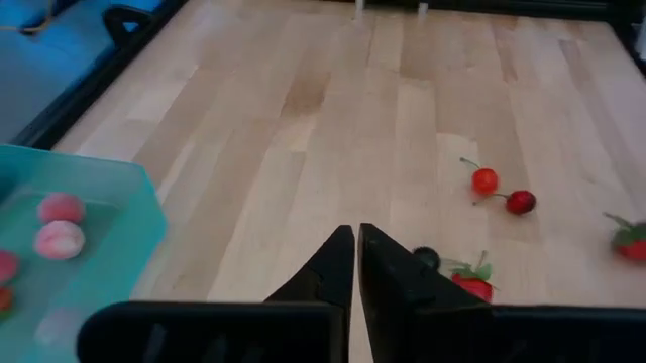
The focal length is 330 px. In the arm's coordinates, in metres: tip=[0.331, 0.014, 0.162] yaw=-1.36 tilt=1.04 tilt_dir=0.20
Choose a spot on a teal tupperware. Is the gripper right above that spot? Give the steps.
Teal tupperware: pixel (113, 198)
Spot straight below the gripper: (339, 359)
Offset right in the picture ≈ -0.215 m
Offset up in the picture ≈ 0.137 m
Picture right, in the arm's axes = (cos(yaw), sin(yaw)) = (cos(-1.36), sin(-1.36)) = (0.209, -0.978)
Picture up, in the arm's axes = (-sin(yaw), cos(yaw)) = (0.978, 0.209)
Move = offset right × picture right + offset up × picture up = -0.215 × (0.209, -0.978) + 0.137 × (0.978, 0.209) = (0.089, 0.239) m
Target = tip + move = (0.331, 0.014) + (0.089, 0.239) = (0.420, 0.253) m
Length of the move = √(0.089² + 0.239²) = 0.255 m
Lined up (within 0.02 m)? 0.255 ≥ 0.02, so no
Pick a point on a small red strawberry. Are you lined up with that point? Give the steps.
Small red strawberry: pixel (629, 238)
Spot straight below the gripper: (339, 359)
Offset right in the picture ≈ 0.249 m
Offset up in the picture ≈ 0.086 m
Picture right, in the arm's axes = (cos(yaw), sin(yaw)) = (cos(-1.36), sin(-1.36)) = (0.209, -0.978)
Picture up, in the arm's axes = (-sin(yaw), cos(yaw)) = (0.978, 0.209)
Move = offset right × picture right + offset up × picture up = 0.249 × (0.209, -0.978) + 0.086 × (0.978, 0.209) = (0.136, -0.226) m
Target = tip + move = (0.331, 0.014) + (0.136, -0.226) = (0.467, -0.212) m
Length of the move = √(0.136² + (-0.226)²) = 0.264 m
Lined up (within 0.02 m)? 0.264 ≥ 0.02, so no
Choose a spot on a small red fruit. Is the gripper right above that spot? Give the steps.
Small red fruit: pixel (486, 176)
Spot straight below the gripper: (339, 359)
Offset right in the picture ≈ 0.148 m
Offset up in the picture ≈ 0.156 m
Picture right, in the arm's axes = (cos(yaw), sin(yaw)) = (cos(-1.36), sin(-1.36)) = (0.209, -0.978)
Picture up, in the arm's axes = (-sin(yaw), cos(yaw)) = (0.978, 0.209)
Move = offset right × picture right + offset up × picture up = 0.148 × (0.209, -0.978) + 0.156 × (0.978, 0.209) = (0.183, -0.112) m
Target = tip + move = (0.331, 0.014) + (0.183, -0.112) = (0.514, -0.098) m
Length of the move = √(0.183² + (-0.112)²) = 0.215 m
Lined up (within 0.02 m)? 0.215 ≥ 0.02, so no
